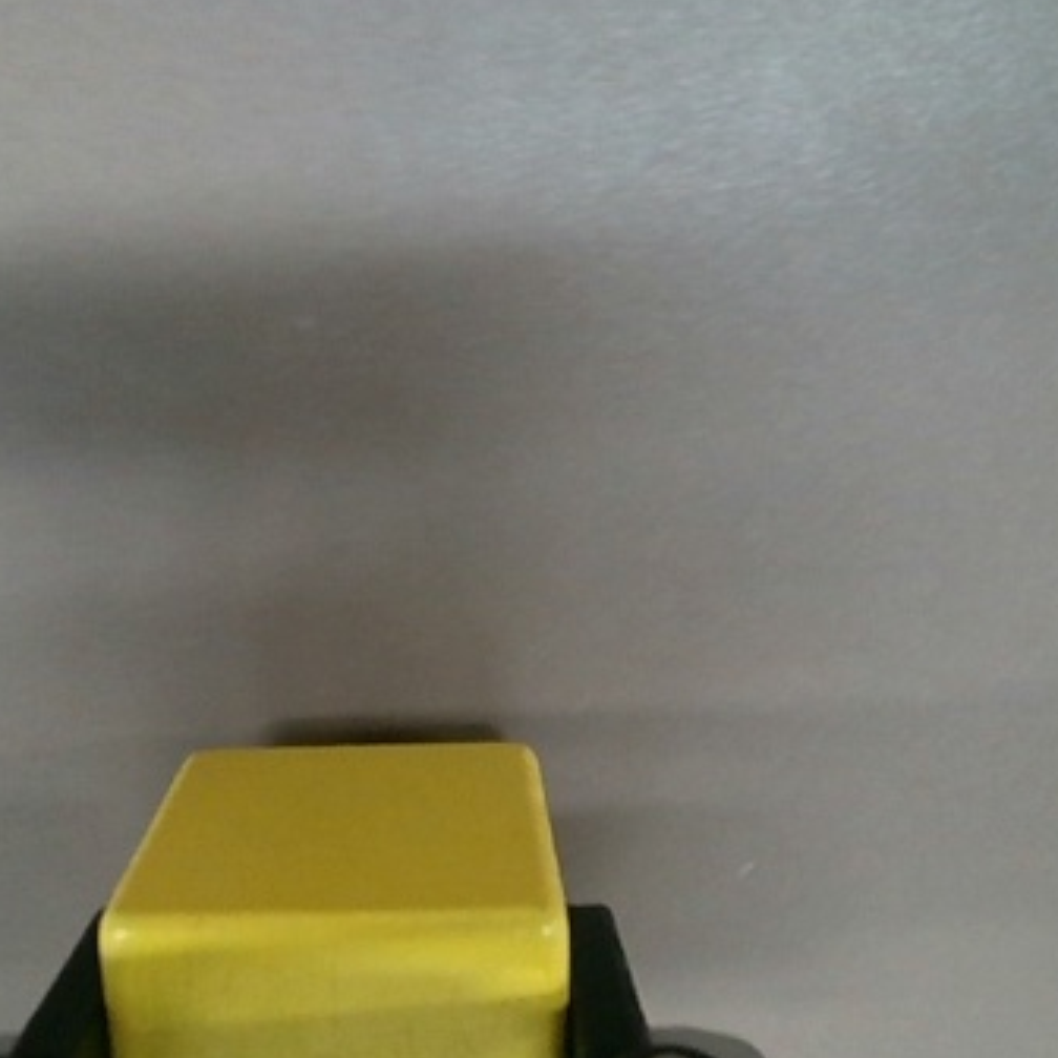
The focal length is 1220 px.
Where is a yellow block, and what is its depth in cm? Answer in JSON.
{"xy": [338, 917], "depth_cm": 12.8}
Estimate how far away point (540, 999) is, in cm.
12.6
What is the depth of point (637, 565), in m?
0.175
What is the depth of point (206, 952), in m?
0.126
